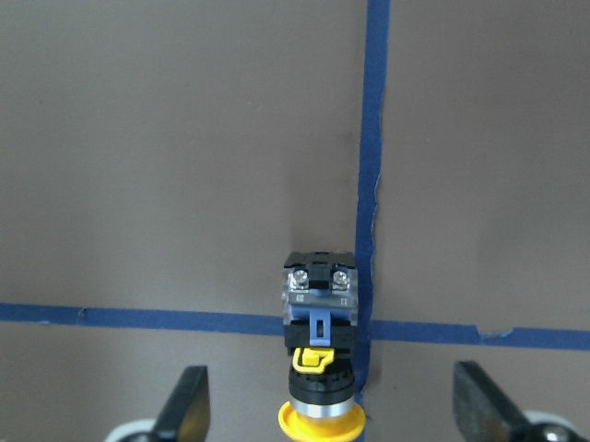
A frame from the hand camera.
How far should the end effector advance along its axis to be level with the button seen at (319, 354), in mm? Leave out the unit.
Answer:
12
